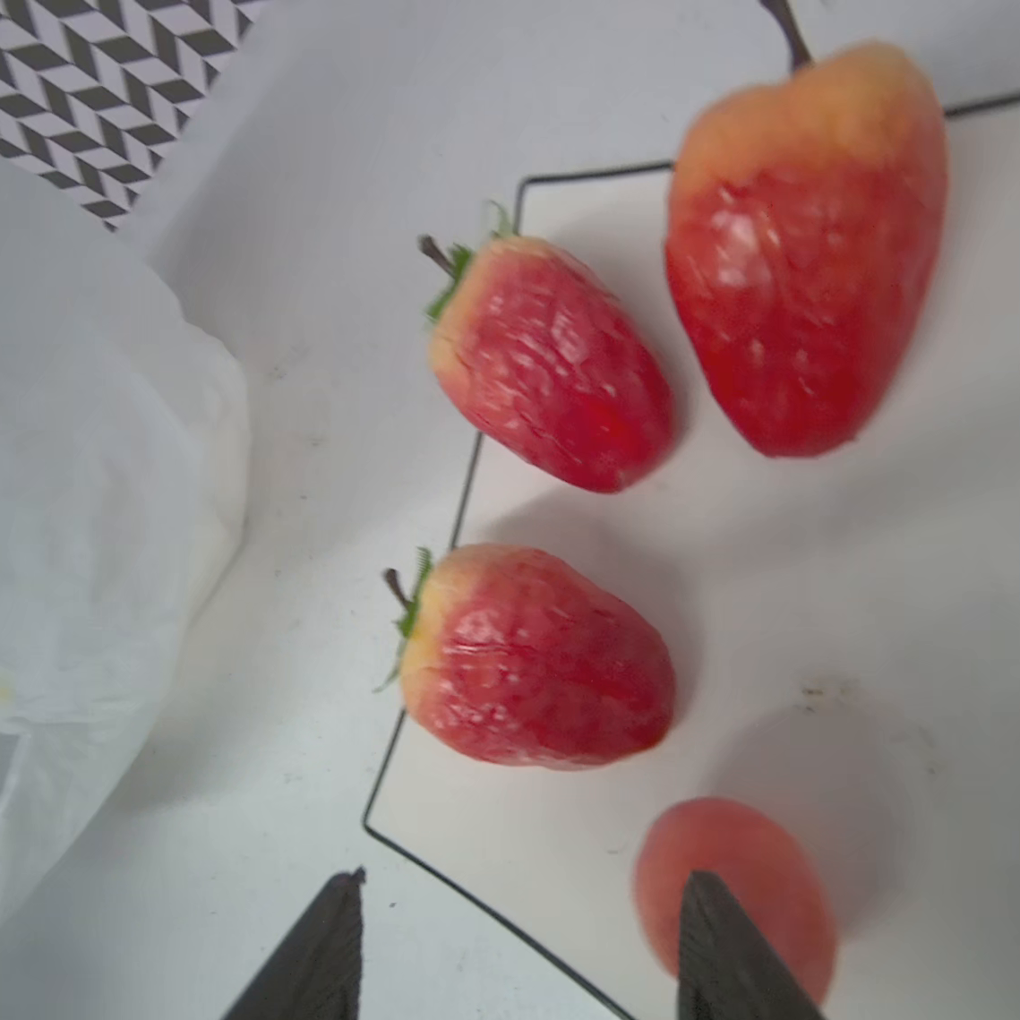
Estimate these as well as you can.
Query: How wide is the large strawberry near (538, 355), for grasping purposes?
Options: 18.4 cm | 9.3 cm | 4.7 cm | 2.4 cm
Result: 4.7 cm
Query: From the image, estimate how long the large strawberry near (538, 355) really is.
Options: 30.7 cm | 4.0 cm | 7.9 cm | 15.6 cm
Result: 7.9 cm
